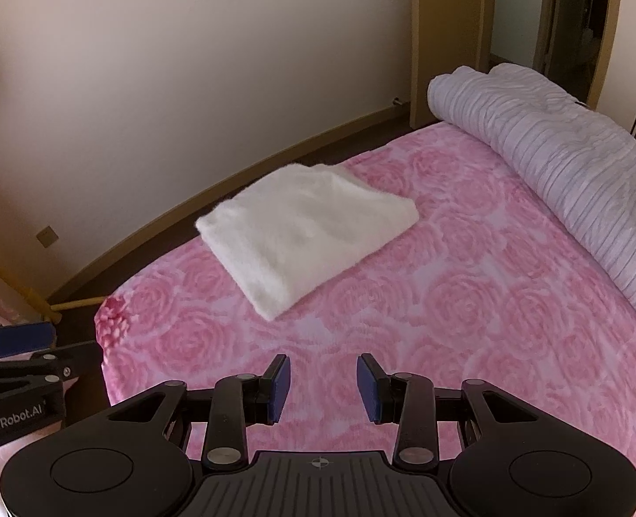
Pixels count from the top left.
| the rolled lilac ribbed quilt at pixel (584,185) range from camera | 42.5 cm. |
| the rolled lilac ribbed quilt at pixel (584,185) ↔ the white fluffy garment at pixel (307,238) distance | 50.4 cm. |
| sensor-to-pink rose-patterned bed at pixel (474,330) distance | 41.8 cm. |
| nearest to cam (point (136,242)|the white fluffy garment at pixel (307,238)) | The white fluffy garment at pixel (307,238). |
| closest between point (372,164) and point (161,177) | Point (372,164). |
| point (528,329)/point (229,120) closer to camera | Point (528,329). |
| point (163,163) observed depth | 129.0 cm. |
